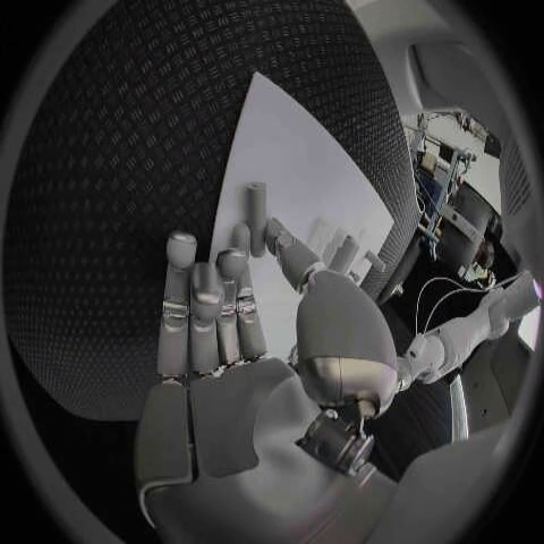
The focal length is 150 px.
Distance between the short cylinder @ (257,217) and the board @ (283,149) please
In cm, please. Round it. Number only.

5

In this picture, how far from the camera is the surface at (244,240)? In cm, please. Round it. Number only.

12

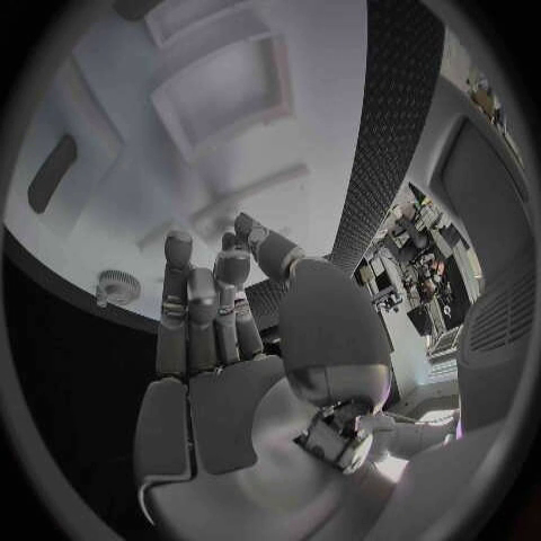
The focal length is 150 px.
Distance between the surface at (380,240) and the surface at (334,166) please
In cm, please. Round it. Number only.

293

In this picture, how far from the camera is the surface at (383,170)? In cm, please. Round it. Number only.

14

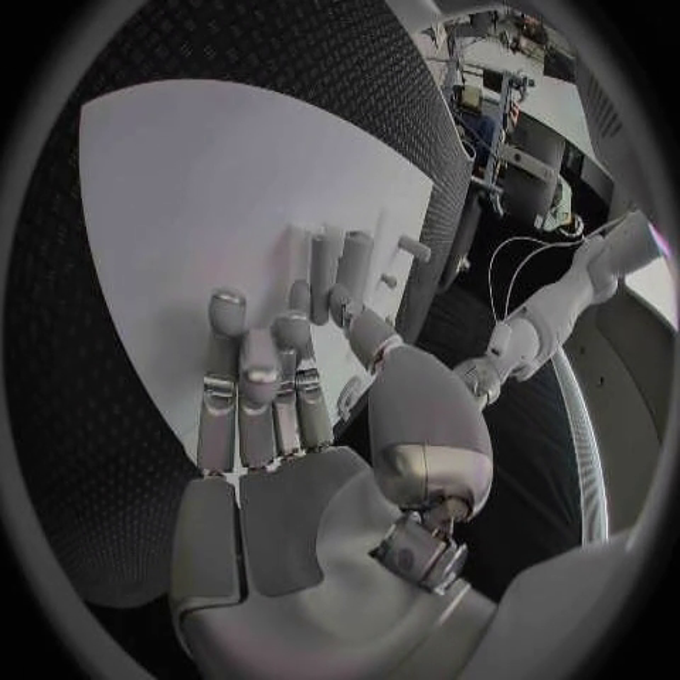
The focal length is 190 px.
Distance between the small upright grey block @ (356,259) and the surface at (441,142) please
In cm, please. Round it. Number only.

29

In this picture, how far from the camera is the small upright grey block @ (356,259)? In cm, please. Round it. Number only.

14

